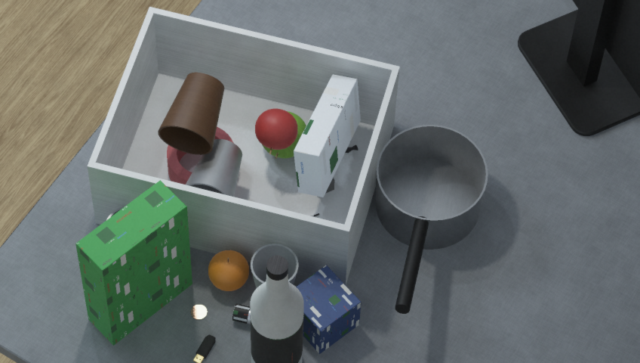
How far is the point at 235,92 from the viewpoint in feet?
10.64

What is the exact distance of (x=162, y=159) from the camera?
10.424 ft

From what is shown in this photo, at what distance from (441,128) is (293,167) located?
9.67 inches

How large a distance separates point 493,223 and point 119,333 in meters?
0.60

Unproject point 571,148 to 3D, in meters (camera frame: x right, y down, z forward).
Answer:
(0.400, -0.052, 3.207)

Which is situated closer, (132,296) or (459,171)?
(132,296)

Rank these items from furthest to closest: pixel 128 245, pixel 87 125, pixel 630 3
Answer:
pixel 87 125 > pixel 630 3 > pixel 128 245

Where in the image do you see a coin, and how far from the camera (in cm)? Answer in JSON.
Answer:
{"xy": [198, 311], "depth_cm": 304.2}

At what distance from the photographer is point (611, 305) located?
3.07m

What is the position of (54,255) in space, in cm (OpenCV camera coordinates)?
(-40.6, 11.3, 308.9)

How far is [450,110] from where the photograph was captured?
3.24m

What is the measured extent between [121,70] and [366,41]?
1.13 meters

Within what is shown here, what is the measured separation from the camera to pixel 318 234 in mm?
2957

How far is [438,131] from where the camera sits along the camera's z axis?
3.12 m

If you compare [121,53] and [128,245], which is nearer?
[128,245]

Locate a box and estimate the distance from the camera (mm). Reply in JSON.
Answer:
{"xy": [136, 262], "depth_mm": 2869}

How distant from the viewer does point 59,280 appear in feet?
10.06

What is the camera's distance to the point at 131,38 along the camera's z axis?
436.3 cm

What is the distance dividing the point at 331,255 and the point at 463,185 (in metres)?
0.28
